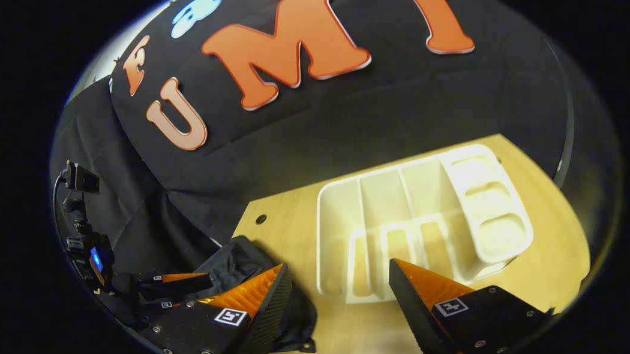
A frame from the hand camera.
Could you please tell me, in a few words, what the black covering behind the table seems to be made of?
Fabric or cloth
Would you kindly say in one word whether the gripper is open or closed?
Open
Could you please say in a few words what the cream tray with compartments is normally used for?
Sorting and holding small items
Which is the closer of the two, the surface at <252, 177> or the white tray @ <419, 217>?
Pretty sure it's the white tray @ <419, 217>.
